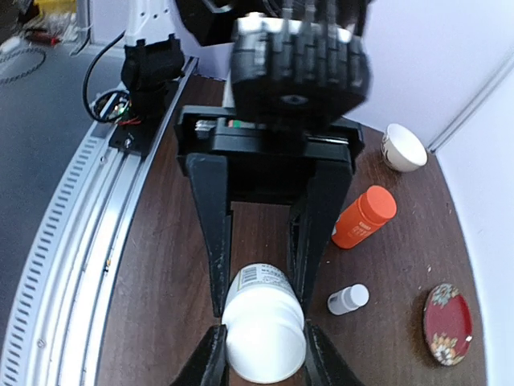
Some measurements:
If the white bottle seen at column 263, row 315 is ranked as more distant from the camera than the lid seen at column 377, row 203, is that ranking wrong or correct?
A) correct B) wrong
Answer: B)
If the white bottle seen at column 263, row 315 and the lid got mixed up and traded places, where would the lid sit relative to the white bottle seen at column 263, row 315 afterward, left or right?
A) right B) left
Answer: B)
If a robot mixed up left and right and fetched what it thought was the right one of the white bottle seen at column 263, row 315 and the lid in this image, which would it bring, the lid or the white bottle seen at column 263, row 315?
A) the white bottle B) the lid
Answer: A)
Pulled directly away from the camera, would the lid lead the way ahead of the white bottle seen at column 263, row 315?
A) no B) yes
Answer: B)
